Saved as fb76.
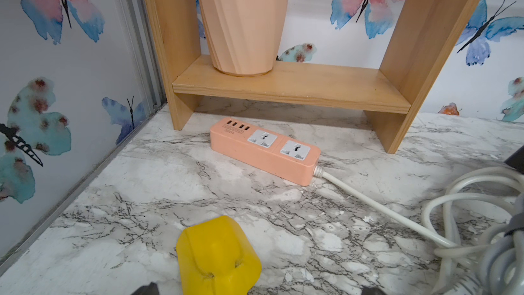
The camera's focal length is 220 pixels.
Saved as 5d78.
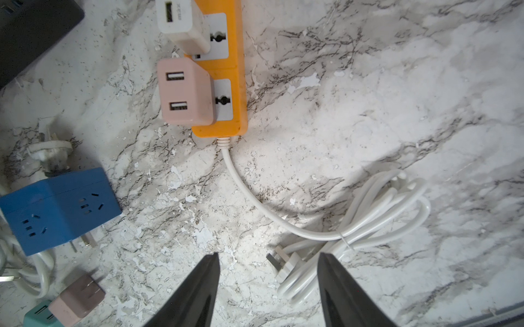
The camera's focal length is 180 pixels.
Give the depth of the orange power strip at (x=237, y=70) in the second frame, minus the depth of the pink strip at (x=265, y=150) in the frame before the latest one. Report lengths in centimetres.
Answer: -12.0
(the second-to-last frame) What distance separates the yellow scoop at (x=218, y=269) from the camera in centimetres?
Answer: 17.4
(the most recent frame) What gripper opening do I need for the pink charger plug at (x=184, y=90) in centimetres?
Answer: 4.1
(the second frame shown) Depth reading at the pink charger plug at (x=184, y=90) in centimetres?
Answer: 12.5
